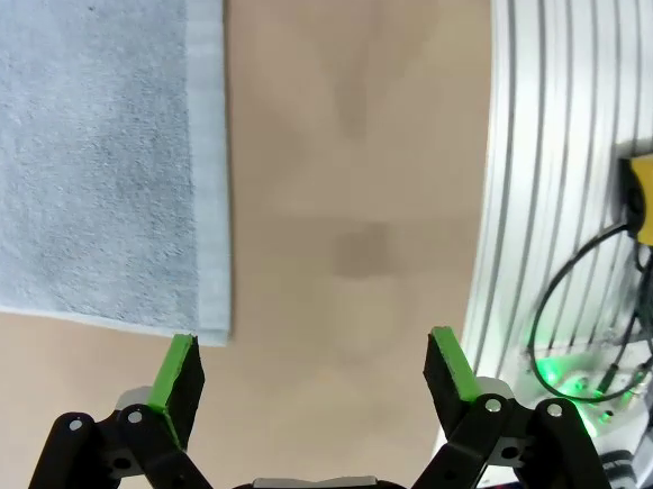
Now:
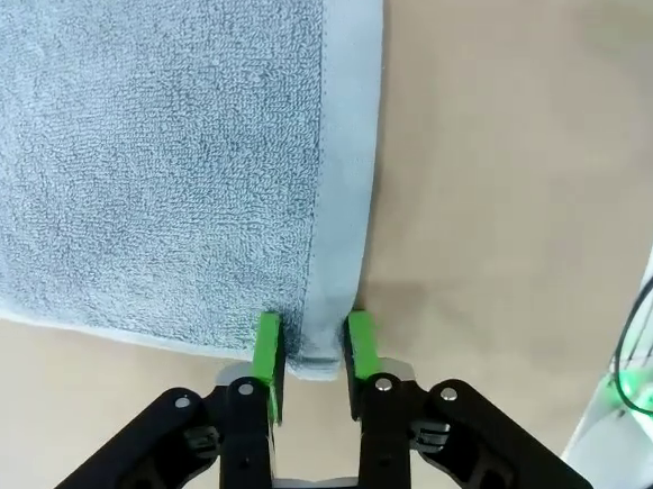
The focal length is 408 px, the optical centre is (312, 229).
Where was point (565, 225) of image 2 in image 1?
[381, 230]
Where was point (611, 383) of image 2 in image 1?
[531, 371]
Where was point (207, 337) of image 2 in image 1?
[135, 317]
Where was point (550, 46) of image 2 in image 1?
[351, 98]
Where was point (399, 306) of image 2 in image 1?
[260, 291]
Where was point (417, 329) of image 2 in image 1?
[277, 309]
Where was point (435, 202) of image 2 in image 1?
[272, 217]
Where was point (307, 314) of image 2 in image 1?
[200, 296]
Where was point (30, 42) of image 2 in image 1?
[9, 113]
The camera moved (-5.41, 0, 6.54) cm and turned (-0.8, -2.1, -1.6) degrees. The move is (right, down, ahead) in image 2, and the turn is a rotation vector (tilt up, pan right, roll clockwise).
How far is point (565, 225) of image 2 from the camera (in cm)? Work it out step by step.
Match in image 1: (381, 230)
Lens distortion: too large to triangulate
Estimated depth ≈ 13.3 cm
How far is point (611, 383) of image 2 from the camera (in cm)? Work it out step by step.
Match in image 1: (531, 371)
Lens distortion: too large to triangulate
Estimated depth ≈ 31.5 cm
